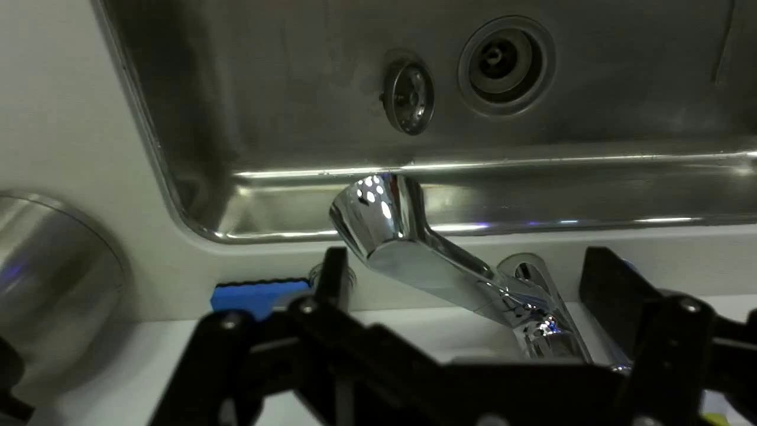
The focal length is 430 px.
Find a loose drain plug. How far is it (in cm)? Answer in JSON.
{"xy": [409, 97], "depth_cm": 50.2}
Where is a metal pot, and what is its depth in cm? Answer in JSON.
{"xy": [54, 277], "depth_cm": 40.8}
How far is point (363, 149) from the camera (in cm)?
55.6
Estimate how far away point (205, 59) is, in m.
0.476
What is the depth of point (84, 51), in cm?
35.6
